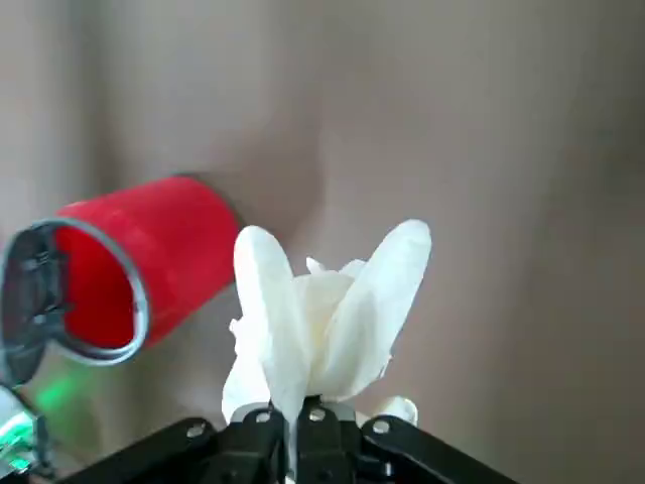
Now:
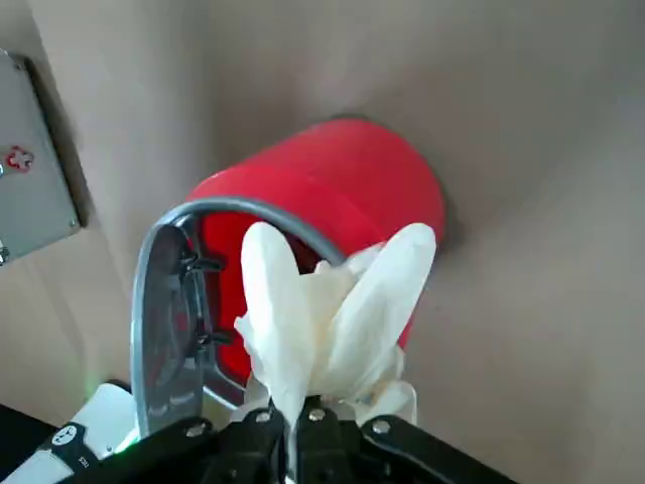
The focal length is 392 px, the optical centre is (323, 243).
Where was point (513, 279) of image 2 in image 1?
hidden
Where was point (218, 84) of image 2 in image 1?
[101, 142]
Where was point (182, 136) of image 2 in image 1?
[73, 175]
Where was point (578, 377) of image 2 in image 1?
hidden
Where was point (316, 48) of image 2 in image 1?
[165, 129]
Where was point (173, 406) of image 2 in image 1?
[23, 348]
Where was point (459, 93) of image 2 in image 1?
[249, 167]
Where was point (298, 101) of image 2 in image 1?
[154, 160]
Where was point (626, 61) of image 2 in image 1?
[330, 161]
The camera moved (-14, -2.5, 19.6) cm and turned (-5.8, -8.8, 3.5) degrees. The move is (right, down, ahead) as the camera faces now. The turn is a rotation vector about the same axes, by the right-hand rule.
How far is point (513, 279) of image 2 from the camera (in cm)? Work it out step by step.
In image 1: hidden, so can't triangulate
Depth by eye ≈ 37.4 cm
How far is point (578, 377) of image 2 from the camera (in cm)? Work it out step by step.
In image 1: hidden, so can't triangulate
Depth by eye ≈ 39.1 cm
